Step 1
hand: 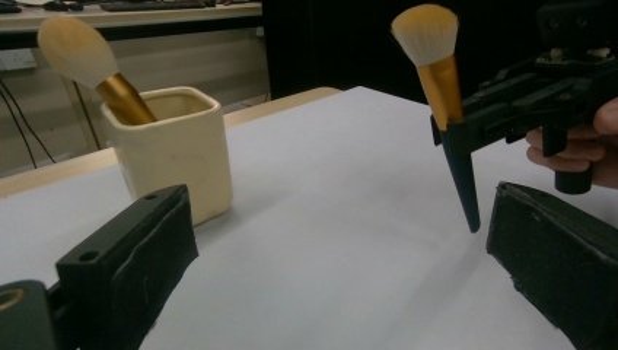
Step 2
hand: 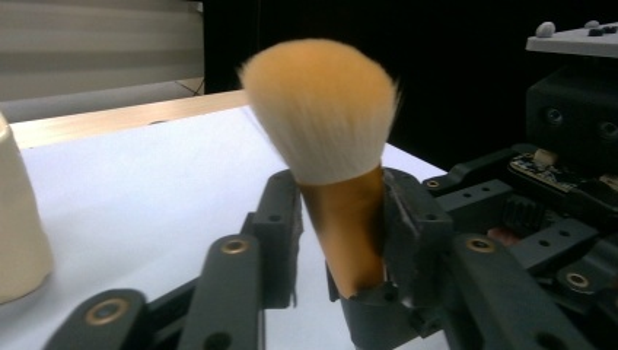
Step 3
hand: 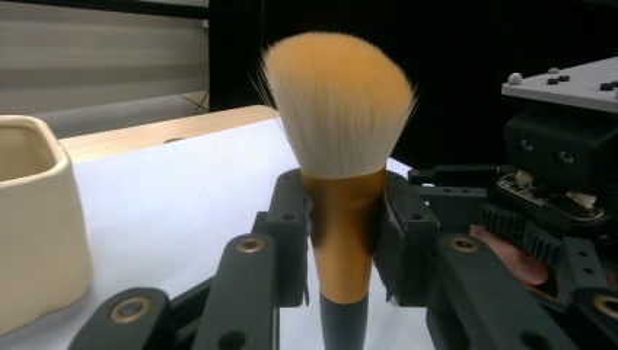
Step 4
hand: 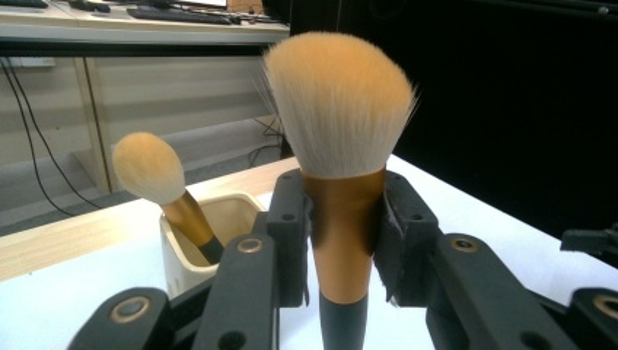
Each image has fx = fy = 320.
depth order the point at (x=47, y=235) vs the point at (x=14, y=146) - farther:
point at (x=14, y=146)
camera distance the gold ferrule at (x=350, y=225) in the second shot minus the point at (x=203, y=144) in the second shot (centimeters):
-30.3
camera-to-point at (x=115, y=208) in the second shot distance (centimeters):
27.3
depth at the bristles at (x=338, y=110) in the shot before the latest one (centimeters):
7.2
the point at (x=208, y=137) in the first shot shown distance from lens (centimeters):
25.9
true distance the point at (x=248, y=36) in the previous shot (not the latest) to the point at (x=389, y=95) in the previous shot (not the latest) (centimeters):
137.9
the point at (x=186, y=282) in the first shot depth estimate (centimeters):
24.4
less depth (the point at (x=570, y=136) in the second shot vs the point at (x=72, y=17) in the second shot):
point at (x=570, y=136) in the second shot
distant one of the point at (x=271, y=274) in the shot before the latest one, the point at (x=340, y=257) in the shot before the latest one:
point at (x=340, y=257) in the shot before the latest one
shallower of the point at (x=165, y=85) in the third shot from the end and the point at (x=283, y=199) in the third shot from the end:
point at (x=283, y=199) in the third shot from the end
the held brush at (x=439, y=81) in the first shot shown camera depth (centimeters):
19.1
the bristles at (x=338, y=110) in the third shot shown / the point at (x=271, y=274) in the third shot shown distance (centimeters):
3.9
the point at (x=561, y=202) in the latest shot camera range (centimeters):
98.5
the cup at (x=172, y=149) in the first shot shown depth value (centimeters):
24.3
